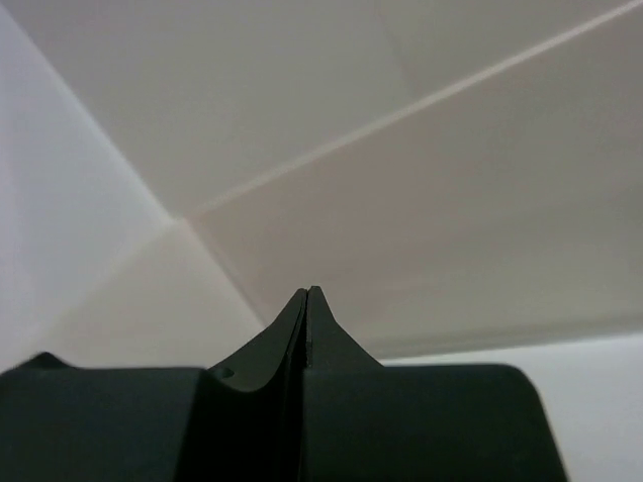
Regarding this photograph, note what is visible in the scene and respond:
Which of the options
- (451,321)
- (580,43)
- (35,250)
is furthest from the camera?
(451,321)

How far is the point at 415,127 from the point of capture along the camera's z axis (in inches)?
25.60

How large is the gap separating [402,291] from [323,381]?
88.9 centimetres

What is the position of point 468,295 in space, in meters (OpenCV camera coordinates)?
(0.310, 0.115, 0.835)

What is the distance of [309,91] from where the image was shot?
0.673 m

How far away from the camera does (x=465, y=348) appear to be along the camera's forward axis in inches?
35.03

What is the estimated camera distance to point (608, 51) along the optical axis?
0.498m

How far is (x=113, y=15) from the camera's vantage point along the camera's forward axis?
2.311ft

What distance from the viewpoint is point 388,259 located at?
2.793 feet

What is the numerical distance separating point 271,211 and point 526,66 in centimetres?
55.4

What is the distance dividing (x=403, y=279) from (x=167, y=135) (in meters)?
0.598

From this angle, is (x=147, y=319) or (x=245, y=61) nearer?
(x=245, y=61)

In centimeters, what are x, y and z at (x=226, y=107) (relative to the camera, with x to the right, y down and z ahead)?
(-17.8, -25.2, 75.1)

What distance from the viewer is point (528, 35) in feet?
1.700

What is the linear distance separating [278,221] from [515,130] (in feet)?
1.679

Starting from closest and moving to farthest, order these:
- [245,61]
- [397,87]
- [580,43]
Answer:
1. [580,43]
2. [397,87]
3. [245,61]

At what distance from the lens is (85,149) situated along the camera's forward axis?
0.850 metres

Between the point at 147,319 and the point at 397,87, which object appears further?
the point at 147,319

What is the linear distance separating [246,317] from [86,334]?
443 millimetres

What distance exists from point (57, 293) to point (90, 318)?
0.089 metres

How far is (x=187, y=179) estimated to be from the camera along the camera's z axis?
919 mm

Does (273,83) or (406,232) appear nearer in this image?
(273,83)

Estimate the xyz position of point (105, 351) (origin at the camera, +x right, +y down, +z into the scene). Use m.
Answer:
(-0.453, 0.231, 0.825)
